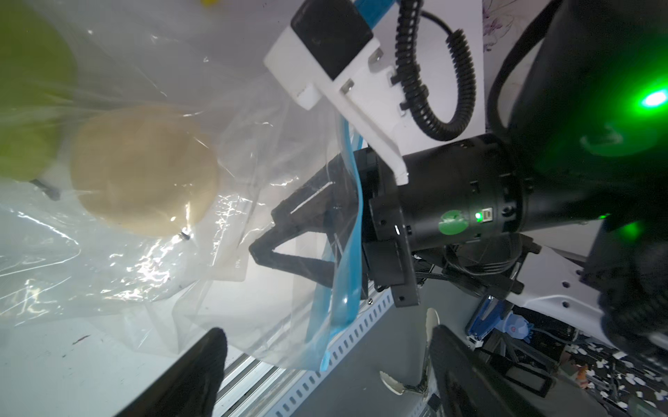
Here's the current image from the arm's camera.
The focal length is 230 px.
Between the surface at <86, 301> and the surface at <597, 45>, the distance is 31.0 centimetres.
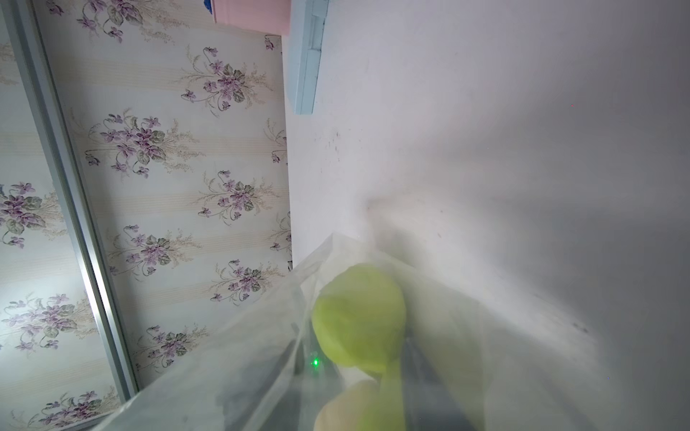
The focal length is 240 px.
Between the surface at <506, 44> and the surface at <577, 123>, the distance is 4.0 centimetres.
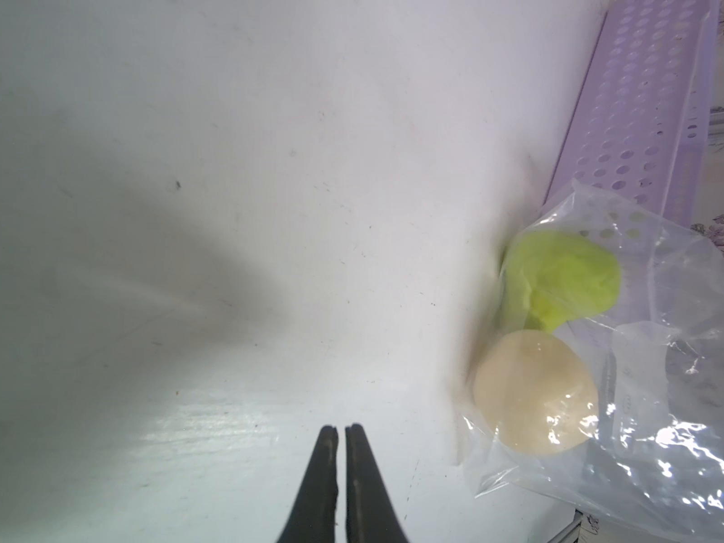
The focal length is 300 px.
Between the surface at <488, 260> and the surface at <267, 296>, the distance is 17.3 centimetres.
